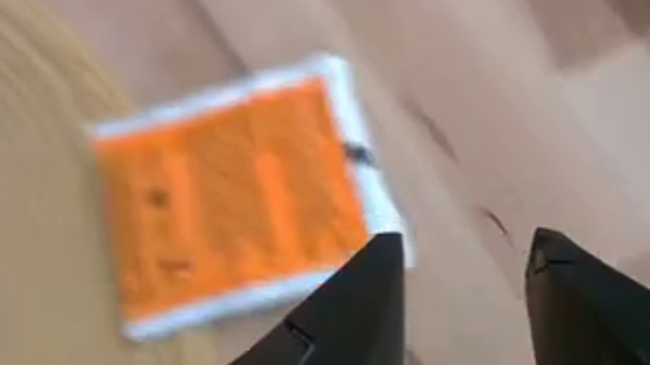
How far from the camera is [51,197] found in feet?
0.726

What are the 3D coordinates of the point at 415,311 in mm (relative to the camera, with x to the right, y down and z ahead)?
(25, 35, 186)

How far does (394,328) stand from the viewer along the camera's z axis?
8.8 cm

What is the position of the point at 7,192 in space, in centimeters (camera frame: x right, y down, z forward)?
(-9.7, 0.3, 22.4)

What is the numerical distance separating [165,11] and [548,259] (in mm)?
173

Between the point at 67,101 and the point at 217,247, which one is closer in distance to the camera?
the point at 217,247

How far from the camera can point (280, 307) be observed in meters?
0.194

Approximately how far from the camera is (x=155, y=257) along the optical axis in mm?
197

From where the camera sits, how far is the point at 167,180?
0.202 m

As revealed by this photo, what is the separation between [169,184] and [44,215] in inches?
1.79

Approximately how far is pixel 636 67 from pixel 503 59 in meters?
0.040

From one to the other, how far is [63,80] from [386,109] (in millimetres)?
105

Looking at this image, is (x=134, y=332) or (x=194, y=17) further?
(x=194, y=17)

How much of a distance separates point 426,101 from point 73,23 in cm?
12.0

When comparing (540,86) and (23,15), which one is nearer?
(540,86)

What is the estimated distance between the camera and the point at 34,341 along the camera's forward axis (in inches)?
8.07

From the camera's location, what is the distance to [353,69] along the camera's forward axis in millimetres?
210

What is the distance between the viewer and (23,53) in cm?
23.4

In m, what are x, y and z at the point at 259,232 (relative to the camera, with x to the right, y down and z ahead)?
(-0.017, 0.014, 0.193)

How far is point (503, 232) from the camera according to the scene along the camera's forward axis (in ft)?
0.616
